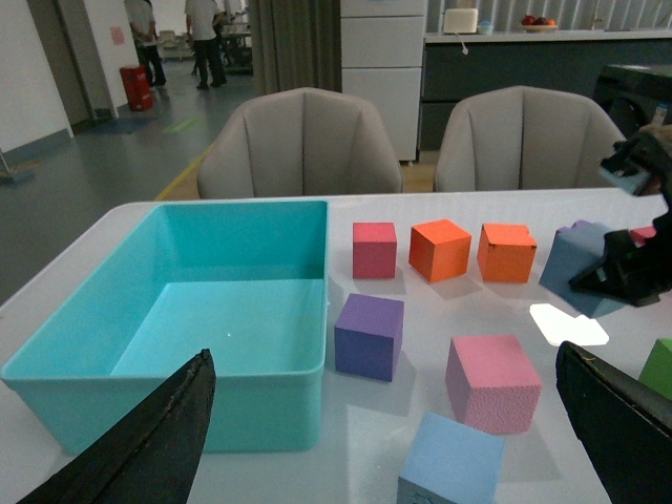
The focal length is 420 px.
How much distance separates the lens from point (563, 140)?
1.00 m

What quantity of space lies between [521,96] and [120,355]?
1040mm

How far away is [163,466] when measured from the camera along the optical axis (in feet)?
0.25

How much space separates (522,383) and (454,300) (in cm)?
21.2

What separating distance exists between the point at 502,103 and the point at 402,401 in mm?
873

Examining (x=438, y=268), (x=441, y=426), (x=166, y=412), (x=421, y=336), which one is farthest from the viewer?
(x=438, y=268)

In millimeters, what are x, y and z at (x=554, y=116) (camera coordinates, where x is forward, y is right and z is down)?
(1009, 532, -345)

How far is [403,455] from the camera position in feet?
1.17

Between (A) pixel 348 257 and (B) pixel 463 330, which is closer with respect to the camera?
(B) pixel 463 330

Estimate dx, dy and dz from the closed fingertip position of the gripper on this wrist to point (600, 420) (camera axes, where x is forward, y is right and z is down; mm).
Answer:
(-17, 45, 12)

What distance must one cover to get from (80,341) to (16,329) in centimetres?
20.1

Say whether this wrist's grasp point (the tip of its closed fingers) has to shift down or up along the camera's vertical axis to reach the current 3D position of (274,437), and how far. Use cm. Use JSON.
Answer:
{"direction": "down", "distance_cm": 12.5}

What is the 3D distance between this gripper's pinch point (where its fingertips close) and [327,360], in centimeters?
36.1

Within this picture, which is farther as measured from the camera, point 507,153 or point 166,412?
point 507,153

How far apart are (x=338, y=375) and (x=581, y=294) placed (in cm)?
29.0

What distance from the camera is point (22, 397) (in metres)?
0.31

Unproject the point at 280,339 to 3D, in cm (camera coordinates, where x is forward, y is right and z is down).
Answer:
(48.4, -6.3, 9.4)

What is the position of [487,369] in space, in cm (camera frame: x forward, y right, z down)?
(35.2, 12.8, 9.4)

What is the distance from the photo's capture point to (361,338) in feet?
1.31

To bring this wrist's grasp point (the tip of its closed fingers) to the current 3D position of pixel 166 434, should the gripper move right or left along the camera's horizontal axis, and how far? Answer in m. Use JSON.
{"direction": "left", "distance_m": 0.040}

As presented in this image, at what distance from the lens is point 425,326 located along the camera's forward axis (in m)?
0.50

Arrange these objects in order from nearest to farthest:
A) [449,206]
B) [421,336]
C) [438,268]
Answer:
[421,336] → [438,268] → [449,206]

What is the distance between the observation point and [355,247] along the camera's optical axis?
1.843ft

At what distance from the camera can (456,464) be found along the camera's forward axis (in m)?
0.28

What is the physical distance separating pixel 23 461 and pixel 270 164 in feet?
2.60

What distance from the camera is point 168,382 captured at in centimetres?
8.6

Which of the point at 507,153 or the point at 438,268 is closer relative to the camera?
the point at 438,268
